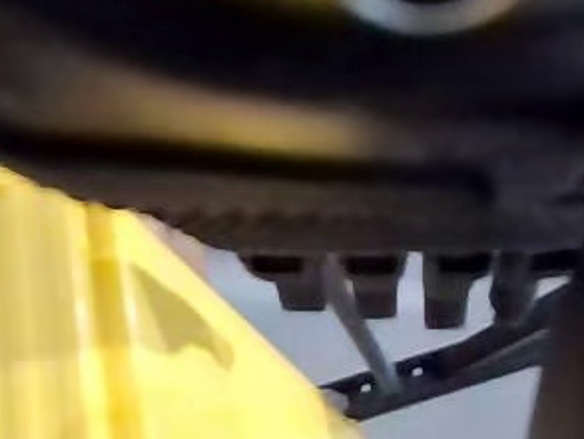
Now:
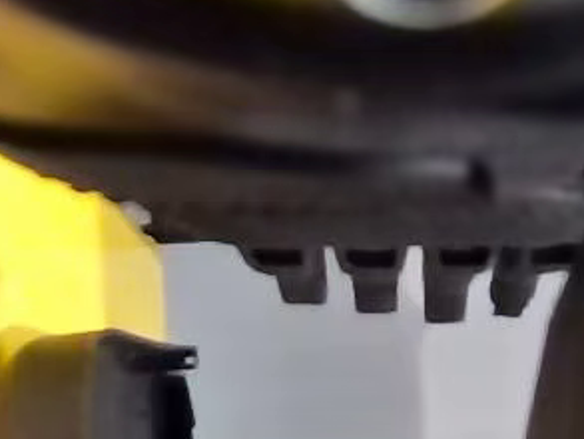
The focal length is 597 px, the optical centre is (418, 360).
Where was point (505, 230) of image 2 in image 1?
on the gripper
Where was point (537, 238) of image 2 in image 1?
on the gripper
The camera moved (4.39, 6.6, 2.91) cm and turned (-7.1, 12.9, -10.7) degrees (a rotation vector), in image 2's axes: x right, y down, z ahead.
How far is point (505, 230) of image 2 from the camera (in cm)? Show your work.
Same point in image 1: it moves with the camera, so can't triangulate
Depth ≈ 6.7 cm
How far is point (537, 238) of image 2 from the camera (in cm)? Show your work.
Same point in image 1: it moves with the camera, so can't triangulate
Depth ≈ 6.9 cm
